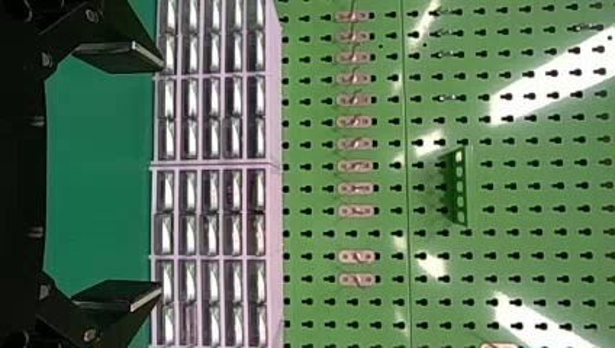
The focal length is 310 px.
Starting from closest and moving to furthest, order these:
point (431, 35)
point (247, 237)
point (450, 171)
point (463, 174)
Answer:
point (247, 237) → point (463, 174) → point (450, 171) → point (431, 35)

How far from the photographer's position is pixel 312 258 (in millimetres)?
691

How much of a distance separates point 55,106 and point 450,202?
0.693 meters

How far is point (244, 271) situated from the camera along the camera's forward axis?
0.547m

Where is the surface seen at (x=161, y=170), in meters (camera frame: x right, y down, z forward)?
(-0.267, -0.012, 0.566)

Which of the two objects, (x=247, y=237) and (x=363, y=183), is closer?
(x=247, y=237)

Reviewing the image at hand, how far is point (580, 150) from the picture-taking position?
0.667 meters

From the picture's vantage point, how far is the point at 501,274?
0.663 metres

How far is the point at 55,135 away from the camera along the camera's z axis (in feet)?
1.276

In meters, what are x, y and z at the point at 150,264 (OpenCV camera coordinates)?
(-0.284, 0.157, 0.556)

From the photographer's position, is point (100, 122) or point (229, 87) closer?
point (100, 122)

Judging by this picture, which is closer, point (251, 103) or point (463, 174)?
point (251, 103)

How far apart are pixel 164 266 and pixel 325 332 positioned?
1.204ft

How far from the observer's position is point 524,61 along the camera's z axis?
0.687 meters

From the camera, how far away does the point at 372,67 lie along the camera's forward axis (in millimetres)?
709

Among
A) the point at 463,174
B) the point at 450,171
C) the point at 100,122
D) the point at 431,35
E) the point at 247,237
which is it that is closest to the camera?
the point at 100,122

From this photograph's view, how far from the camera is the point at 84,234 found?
0.426 metres

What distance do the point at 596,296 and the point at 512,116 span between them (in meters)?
0.414

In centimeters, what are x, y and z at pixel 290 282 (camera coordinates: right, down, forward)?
(-4.0, 23.2, 68.9)

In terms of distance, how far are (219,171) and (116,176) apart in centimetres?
15.9

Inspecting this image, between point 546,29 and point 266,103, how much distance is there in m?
0.650

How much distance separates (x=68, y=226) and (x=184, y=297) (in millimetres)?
229

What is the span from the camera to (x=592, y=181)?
26.05 inches
